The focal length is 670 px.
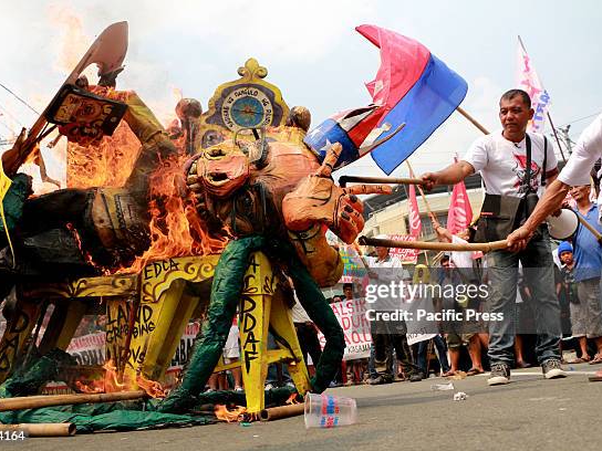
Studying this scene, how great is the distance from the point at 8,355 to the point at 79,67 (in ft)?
7.05

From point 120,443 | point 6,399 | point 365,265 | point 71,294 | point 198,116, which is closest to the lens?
point 120,443

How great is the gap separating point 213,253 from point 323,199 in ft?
3.76

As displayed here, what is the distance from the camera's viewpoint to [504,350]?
520 cm

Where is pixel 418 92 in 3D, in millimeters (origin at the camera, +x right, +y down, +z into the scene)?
(1140, -1290, 6483)

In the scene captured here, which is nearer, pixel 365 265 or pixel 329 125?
pixel 329 125

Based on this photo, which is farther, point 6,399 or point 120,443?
point 6,399

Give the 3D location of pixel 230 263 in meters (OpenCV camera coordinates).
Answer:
(-0.43, 0.23, 4.08)

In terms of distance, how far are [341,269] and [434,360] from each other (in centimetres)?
784

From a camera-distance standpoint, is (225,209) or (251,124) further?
(251,124)

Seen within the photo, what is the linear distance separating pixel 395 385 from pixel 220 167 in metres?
4.46

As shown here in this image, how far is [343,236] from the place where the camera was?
4004 millimetres

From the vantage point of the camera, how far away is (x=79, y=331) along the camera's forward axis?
10091 mm

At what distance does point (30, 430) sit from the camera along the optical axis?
3848 millimetres

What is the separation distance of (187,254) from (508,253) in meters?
2.44

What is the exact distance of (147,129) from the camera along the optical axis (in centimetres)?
502

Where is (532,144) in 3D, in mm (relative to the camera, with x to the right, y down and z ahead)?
(1871, -657, 5423)

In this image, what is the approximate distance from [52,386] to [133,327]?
362 cm

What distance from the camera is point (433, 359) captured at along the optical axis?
1185 centimetres

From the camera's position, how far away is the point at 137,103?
5.11m

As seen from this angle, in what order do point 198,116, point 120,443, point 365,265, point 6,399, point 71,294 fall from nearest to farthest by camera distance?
point 120,443 → point 6,399 → point 71,294 → point 198,116 → point 365,265

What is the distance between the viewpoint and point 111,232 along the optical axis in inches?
186

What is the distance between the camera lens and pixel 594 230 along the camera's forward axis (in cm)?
739
